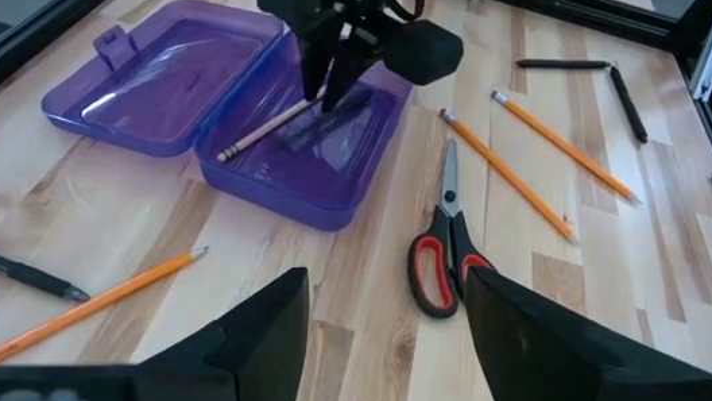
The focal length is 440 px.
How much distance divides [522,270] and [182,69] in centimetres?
37.2

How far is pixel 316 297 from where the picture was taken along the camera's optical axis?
31.2cm

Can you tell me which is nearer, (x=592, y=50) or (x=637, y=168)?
(x=637, y=168)

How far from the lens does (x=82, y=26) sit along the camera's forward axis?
450mm

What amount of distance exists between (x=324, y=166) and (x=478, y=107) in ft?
0.669

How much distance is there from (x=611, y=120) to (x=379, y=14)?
0.348m

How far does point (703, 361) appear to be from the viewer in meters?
0.338

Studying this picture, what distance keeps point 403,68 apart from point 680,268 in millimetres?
317

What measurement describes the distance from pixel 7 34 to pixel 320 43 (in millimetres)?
298

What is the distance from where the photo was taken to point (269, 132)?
0.401 m

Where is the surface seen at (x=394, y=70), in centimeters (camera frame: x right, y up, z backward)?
(2.7, 8.9, -30.4)

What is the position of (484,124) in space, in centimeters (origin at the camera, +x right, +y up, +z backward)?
(13.7, 8.0, -46.8)

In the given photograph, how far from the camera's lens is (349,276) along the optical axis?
1.075ft

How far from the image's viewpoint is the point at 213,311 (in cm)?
29.2

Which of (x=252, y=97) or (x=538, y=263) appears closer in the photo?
(x=538, y=263)

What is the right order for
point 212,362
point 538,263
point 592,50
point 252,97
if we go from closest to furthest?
1. point 212,362
2. point 538,263
3. point 252,97
4. point 592,50

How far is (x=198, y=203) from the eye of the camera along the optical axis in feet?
1.125

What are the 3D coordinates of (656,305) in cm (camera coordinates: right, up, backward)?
(25.1, -8.8, -36.2)

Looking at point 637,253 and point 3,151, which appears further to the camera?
point 637,253

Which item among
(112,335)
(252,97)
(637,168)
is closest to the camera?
(112,335)

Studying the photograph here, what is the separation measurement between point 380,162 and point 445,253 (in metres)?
0.108

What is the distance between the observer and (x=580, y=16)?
652 millimetres

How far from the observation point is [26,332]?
26.1cm
